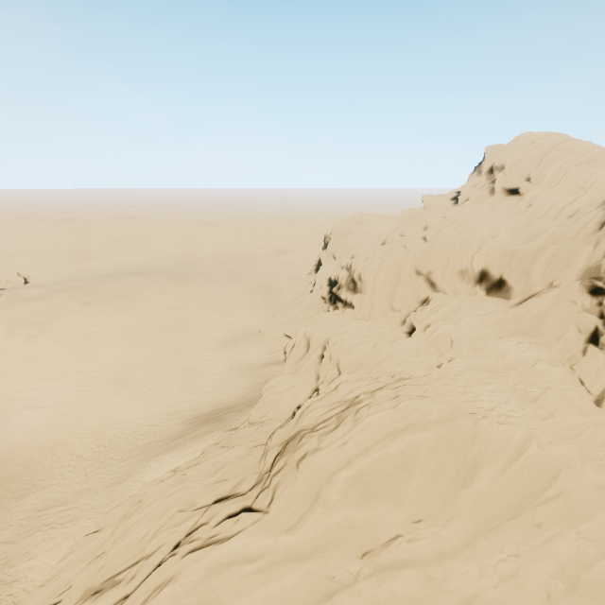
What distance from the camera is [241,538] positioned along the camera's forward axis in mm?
10922

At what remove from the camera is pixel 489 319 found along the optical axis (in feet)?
71.7

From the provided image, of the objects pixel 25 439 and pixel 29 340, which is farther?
pixel 29 340

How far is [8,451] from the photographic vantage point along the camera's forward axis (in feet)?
78.9

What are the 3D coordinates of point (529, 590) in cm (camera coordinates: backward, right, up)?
(-986, 741, -938)

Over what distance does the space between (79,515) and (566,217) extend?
137 ft

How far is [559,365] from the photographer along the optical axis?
63.0ft

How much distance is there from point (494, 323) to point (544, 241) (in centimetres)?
739

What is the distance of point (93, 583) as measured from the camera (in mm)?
13539

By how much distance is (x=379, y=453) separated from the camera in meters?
11.3

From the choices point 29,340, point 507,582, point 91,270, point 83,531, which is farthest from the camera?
point 91,270

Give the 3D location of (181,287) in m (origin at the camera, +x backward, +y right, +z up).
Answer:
(-52.69, -21.16, 2.55)

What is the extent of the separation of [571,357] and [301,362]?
18.6 m

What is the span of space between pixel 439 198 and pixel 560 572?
37.2m

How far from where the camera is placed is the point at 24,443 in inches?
971

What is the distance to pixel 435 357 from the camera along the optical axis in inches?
750

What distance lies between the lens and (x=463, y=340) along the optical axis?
19484 mm

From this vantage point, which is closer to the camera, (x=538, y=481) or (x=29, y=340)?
(x=538, y=481)

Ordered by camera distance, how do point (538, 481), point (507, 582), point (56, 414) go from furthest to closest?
point (56, 414)
point (538, 481)
point (507, 582)

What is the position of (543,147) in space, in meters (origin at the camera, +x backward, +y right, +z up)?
(-29.91, 23.78, 15.28)

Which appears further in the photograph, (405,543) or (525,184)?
(525,184)

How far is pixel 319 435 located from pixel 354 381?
4601 mm

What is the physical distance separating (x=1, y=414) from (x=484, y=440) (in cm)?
3627
